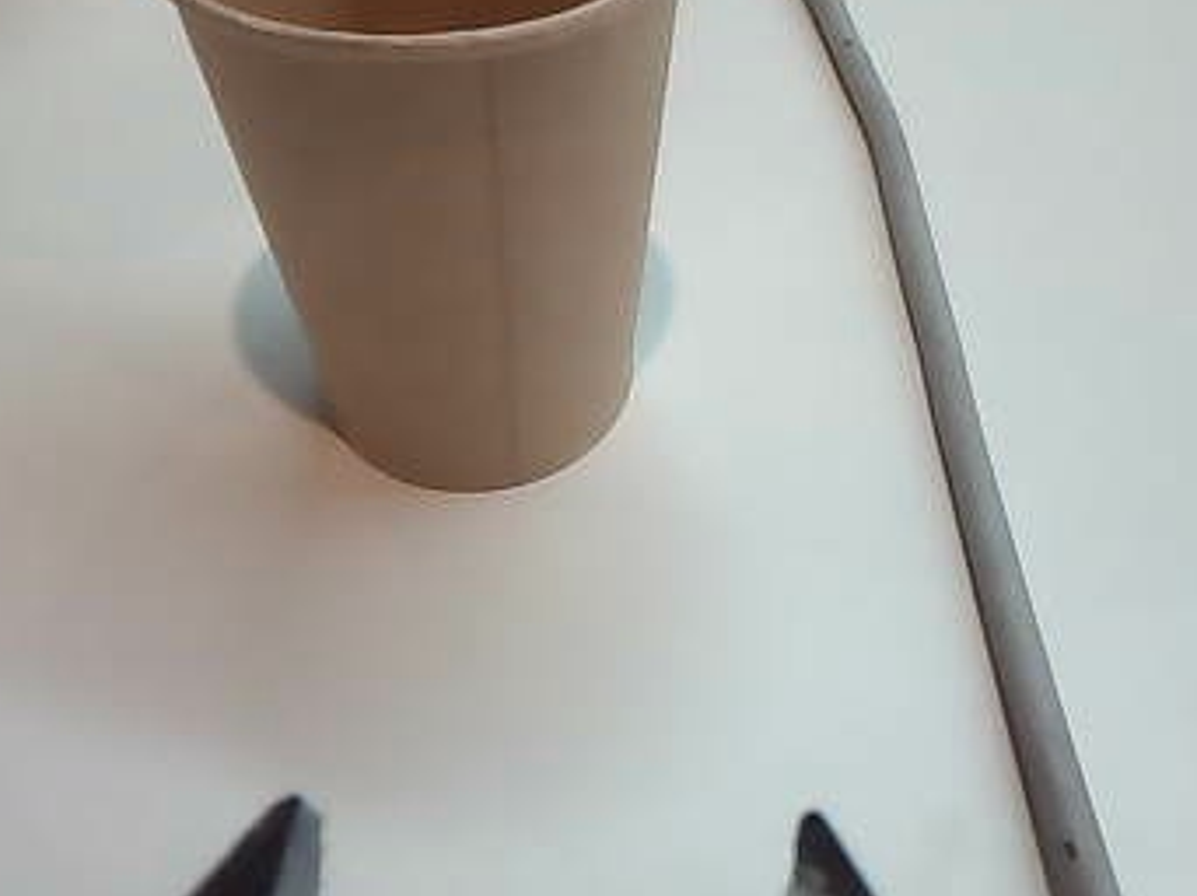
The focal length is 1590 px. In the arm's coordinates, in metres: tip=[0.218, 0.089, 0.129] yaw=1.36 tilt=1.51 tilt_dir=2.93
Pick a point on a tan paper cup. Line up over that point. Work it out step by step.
Tan paper cup: pixel (446, 141)
Spot straight below the gripper: below the image
Offset right in the image ≈ -0.026 m
Offset up in the image ≈ 0.118 m
Image right, in the arm's axes = (cos(yaw), sin(yaw)) = (cos(1.36), sin(1.36)) = (0.209, 0.978)
Image up, in the arm's axes = (-sin(yaw), cos(yaw)) = (-0.978, 0.209)
Move = offset right × image right + offset up × image up = -0.026 × (0.209, 0.978) + 0.118 × (-0.978, 0.209) = (-0.121, -0.001) m
Target = tip + move = (0.218, 0.089) + (-0.121, -0.001) = (0.097, 0.088) m
Length of the move = √((-0.121)² + (-0.001)²) = 0.121 m
Already lined up (within 0.02 m)? 0.121 ≥ 0.02, so no
